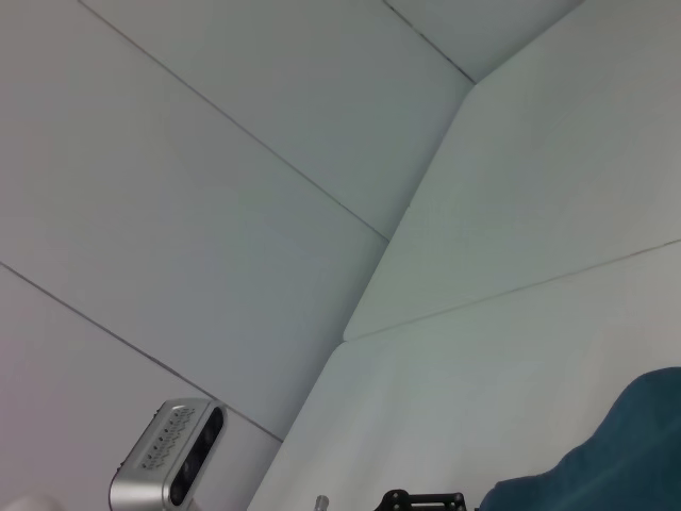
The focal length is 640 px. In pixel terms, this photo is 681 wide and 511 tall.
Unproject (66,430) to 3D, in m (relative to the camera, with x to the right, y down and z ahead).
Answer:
(-0.377, 0.232, 0.876)

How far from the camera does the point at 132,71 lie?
3.216 ft

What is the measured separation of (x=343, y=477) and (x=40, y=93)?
671 mm

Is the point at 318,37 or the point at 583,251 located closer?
the point at 583,251

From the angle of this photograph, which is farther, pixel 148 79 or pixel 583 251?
pixel 148 79

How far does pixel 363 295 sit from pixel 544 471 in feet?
2.003

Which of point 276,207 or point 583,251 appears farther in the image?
point 276,207

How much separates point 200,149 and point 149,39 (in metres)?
0.181

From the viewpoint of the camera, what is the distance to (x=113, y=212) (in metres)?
0.943

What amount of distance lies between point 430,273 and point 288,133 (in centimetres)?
37.7

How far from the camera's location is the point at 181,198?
3.245 feet

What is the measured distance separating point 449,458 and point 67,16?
2.679 feet

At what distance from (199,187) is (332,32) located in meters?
0.378

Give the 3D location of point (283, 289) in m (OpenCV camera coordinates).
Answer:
(-0.102, 0.050, 1.039)

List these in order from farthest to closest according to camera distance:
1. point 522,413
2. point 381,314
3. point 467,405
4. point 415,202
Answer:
point 415,202 → point 381,314 → point 467,405 → point 522,413

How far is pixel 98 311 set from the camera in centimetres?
91.6

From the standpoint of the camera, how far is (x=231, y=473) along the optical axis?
0.959 m

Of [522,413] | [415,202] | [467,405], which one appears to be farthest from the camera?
[415,202]

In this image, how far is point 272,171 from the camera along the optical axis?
106.0cm

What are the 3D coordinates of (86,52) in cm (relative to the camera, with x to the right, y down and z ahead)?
(-38.0, -30.1, 95.4)

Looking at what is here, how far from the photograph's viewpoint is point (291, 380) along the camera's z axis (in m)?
1.021

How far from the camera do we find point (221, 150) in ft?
3.367

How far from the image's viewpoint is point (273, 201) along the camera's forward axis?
3.456 ft
